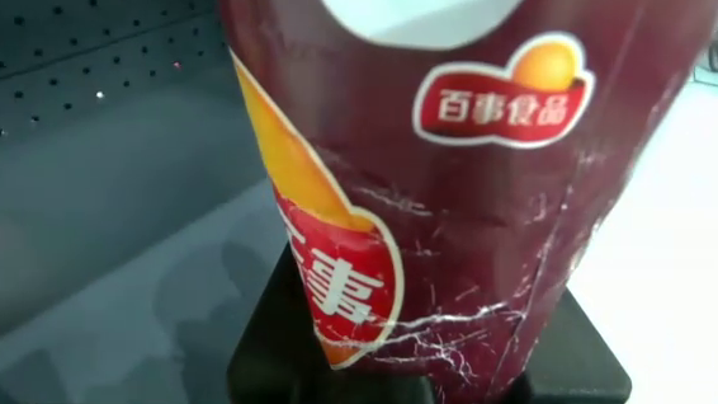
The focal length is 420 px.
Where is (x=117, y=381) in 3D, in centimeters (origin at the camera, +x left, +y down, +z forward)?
(13.1, 9.8, 22.7)

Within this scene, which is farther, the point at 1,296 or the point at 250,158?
the point at 250,158

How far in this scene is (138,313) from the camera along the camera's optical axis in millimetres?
253

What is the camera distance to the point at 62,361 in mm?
229

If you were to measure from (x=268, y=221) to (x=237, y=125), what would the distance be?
110mm

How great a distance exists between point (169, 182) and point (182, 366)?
0.469ft

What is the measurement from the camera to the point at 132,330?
24.6cm

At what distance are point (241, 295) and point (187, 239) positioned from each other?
0.06m

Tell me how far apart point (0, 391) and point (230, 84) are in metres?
0.29

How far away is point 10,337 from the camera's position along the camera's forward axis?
23.2 cm

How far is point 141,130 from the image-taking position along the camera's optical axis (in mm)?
348

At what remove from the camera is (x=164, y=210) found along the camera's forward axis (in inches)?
11.92

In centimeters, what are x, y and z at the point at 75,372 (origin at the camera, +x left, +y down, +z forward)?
(15.3, 9.2, 22.7)

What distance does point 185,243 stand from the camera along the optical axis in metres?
0.29

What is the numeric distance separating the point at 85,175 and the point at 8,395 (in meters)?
0.15

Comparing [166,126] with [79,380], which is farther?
[166,126]

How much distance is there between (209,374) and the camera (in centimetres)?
23.8

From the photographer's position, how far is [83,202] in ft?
0.96

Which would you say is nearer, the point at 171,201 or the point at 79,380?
the point at 79,380

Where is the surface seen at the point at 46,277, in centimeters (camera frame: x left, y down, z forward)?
(19.2, 4.6, 25.7)

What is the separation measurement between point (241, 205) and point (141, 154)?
0.09 m
